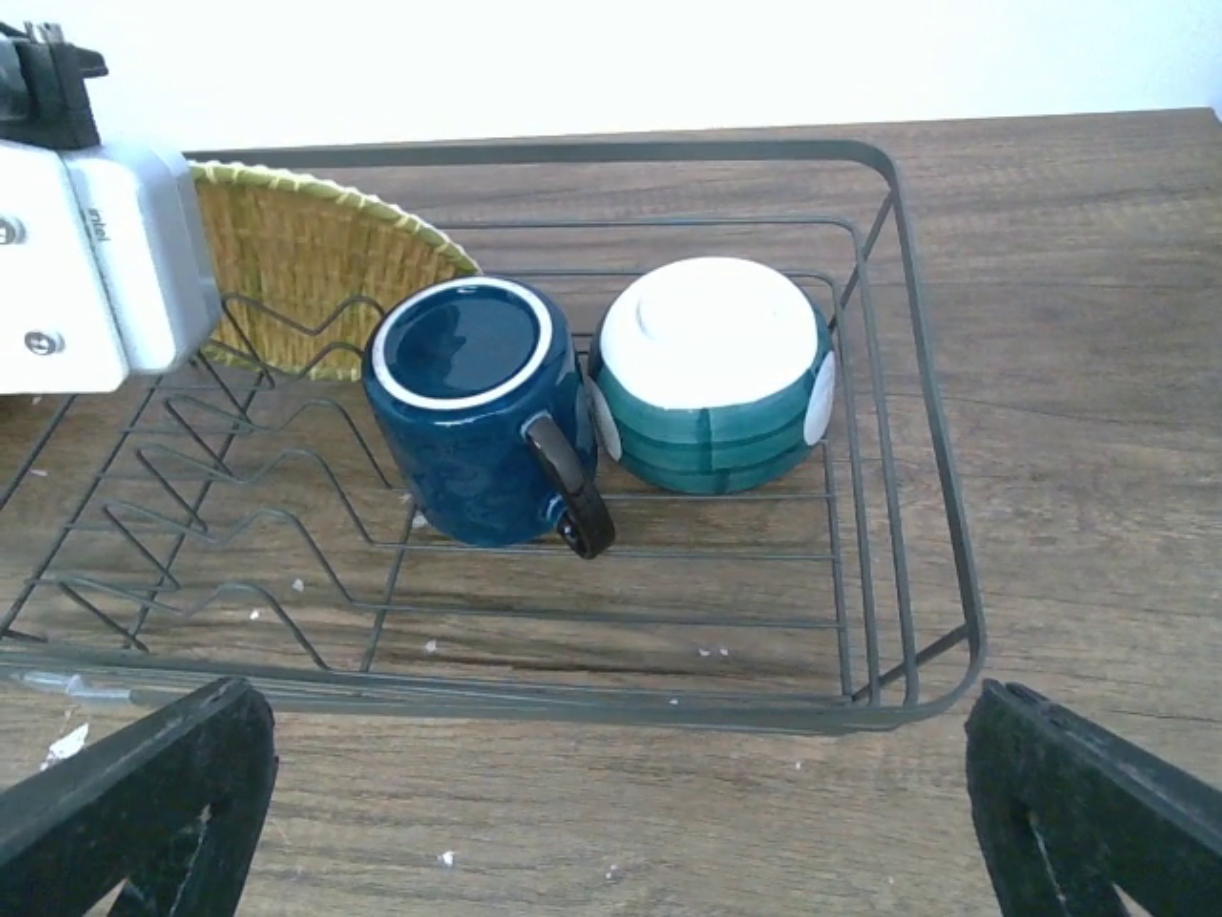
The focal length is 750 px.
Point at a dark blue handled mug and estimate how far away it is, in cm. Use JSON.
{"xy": [472, 381], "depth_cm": 27.7}
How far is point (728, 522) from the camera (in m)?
0.351
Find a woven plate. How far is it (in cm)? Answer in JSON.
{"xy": [302, 243], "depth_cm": 30.2}
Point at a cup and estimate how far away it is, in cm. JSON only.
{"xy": [711, 354], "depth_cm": 30.2}
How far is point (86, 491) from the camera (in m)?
0.392
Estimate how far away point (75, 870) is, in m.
0.062
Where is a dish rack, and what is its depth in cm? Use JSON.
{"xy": [243, 535], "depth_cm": 37.0}
